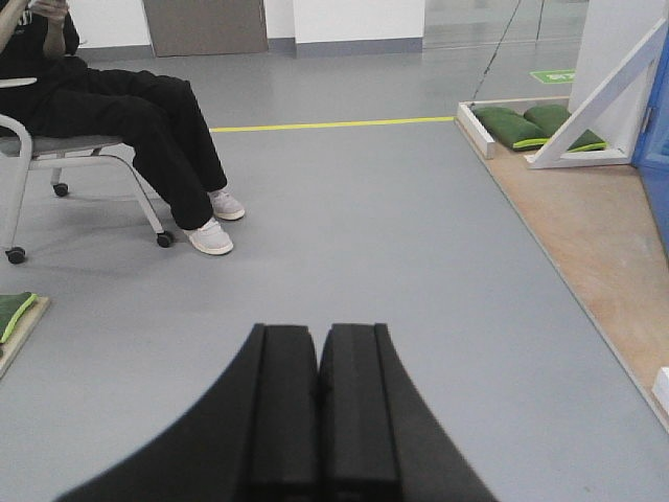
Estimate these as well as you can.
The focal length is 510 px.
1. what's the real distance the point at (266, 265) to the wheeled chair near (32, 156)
The distance is about 0.78 meters.
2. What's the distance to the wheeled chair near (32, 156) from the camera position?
Looks like 1.58 meters.
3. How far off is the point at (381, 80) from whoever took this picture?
Somewhere near 3.41 meters.
